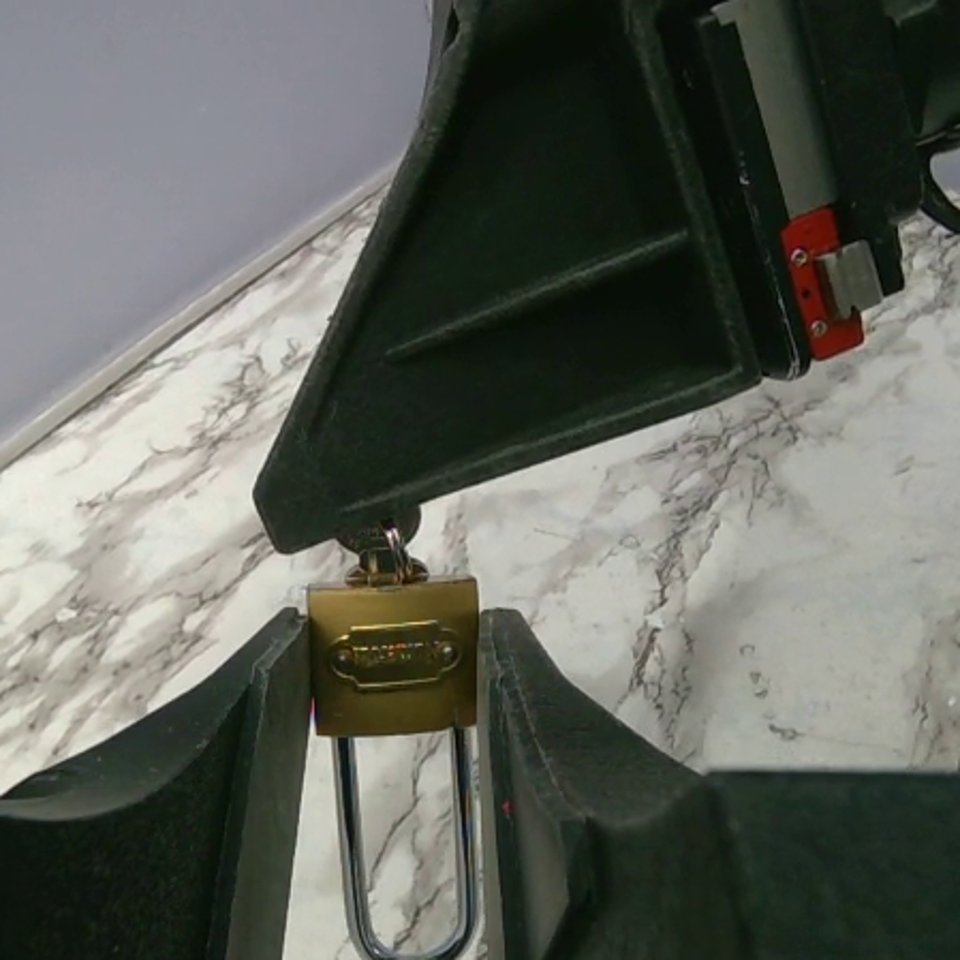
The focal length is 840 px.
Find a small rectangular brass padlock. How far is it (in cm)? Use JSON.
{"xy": [396, 646], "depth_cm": 14.2}
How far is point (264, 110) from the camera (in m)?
0.624
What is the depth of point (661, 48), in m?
0.111
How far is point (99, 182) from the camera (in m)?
0.548
